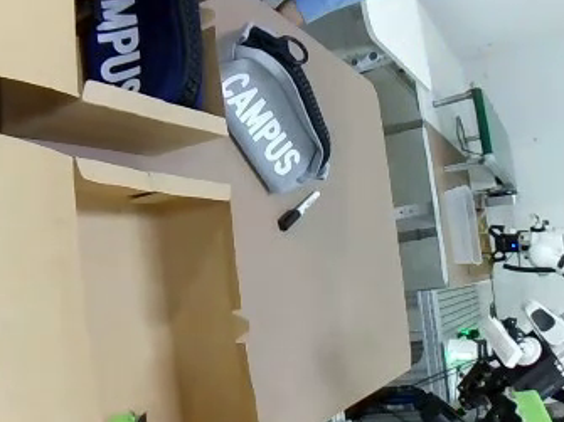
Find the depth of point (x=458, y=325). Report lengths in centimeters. Point (x=458, y=325) sits about 242.9 cm away.
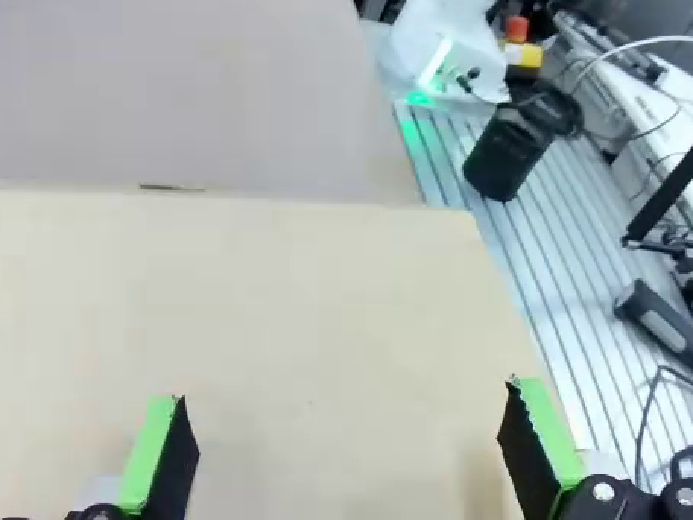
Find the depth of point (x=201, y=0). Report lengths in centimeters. Point (x=201, y=0) sits about 50.3 cm away.
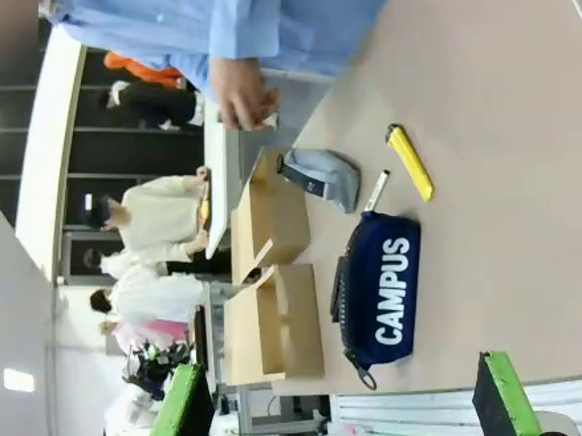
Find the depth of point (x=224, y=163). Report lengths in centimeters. Point (x=224, y=163) sits about 250.4 cm away.
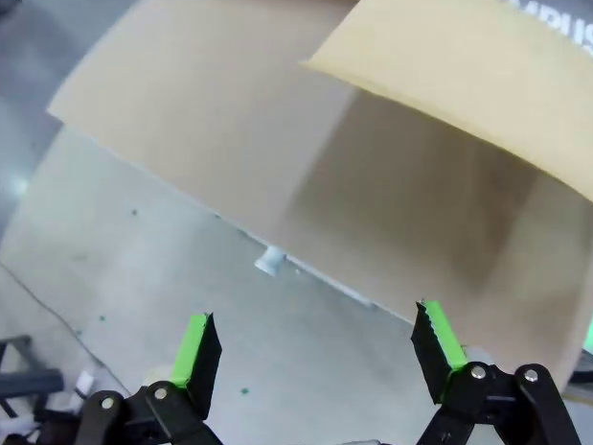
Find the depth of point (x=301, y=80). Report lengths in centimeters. Point (x=301, y=80) sits about 29.3 cm away.
